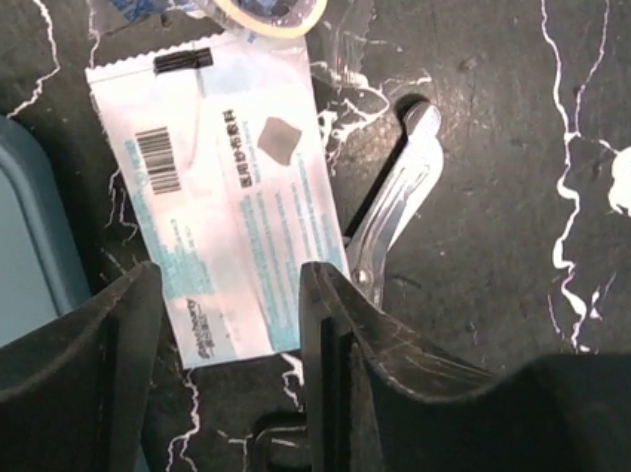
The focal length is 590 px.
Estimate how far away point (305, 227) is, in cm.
17.1
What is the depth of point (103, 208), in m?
0.175
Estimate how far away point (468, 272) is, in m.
0.183
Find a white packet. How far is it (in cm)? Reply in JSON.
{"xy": [211, 132], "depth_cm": 16.1}
